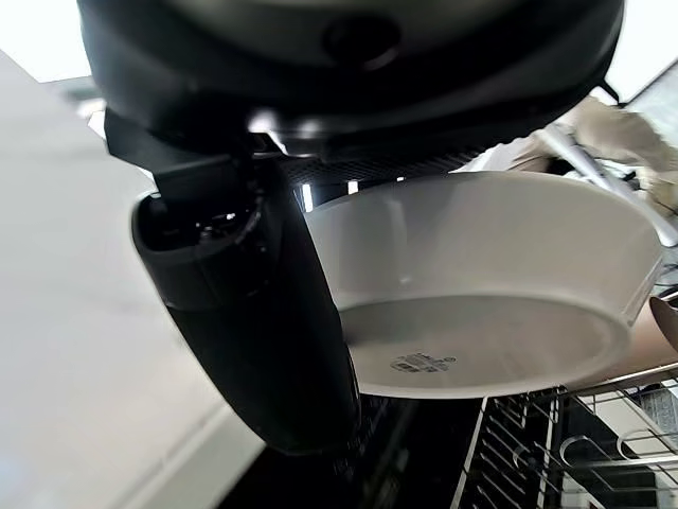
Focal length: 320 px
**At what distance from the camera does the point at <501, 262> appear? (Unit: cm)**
approx. 9.0 centimetres

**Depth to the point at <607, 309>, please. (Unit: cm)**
approx. 9.8 centimetres

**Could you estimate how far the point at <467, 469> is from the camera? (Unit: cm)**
approx. 35.0 centimetres

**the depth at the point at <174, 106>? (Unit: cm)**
approx. 4.7 centimetres

